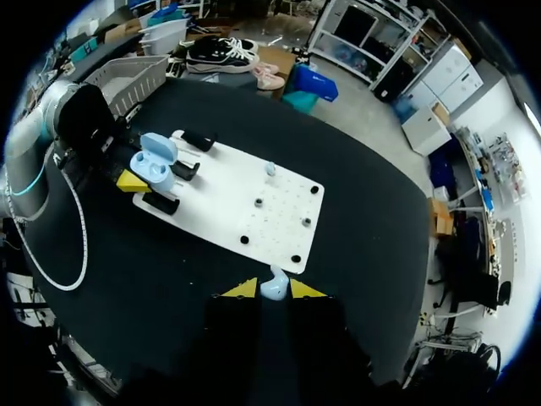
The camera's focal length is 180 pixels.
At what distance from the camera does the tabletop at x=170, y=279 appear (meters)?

0.218

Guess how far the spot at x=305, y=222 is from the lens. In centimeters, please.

27.4

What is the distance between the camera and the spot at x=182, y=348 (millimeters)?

188

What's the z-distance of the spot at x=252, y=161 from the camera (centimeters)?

29.2

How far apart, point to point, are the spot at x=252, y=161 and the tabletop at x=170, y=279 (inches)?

9.1

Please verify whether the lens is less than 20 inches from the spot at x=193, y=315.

Yep.

